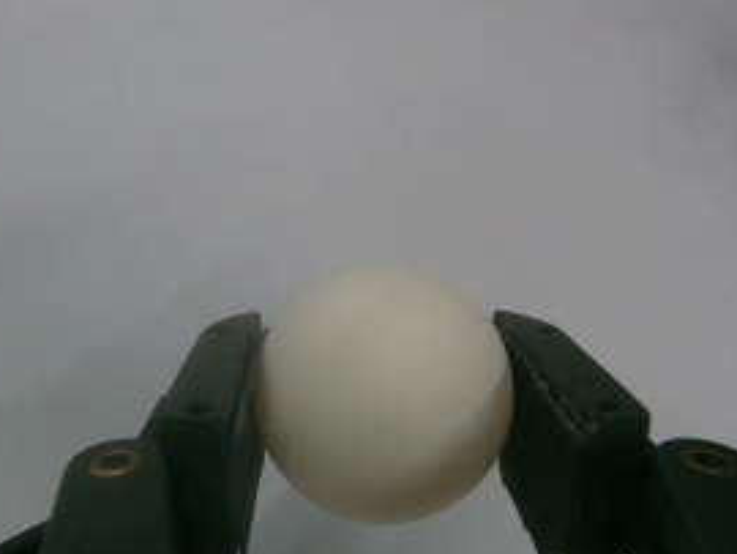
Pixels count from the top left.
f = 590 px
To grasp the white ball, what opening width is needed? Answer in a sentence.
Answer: It's about 33 mm across.
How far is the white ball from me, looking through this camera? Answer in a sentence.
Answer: Its depth is about 71 mm.
